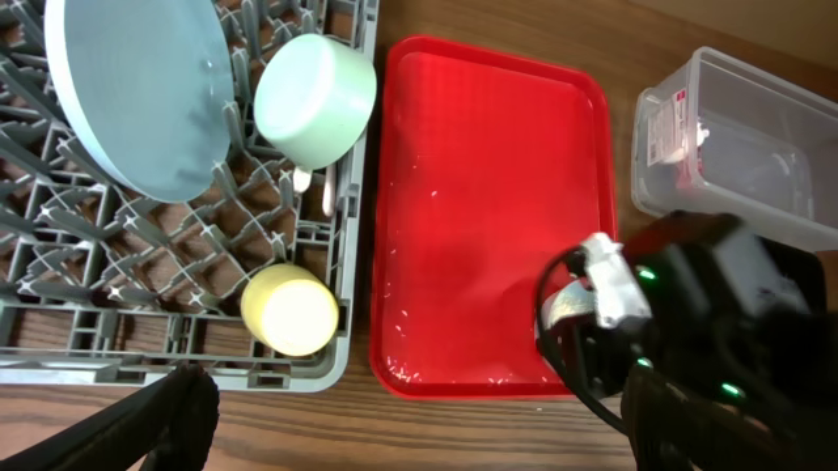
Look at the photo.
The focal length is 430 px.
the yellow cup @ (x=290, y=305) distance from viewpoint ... 30.9 centimetres
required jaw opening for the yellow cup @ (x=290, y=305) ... 5.8 centimetres
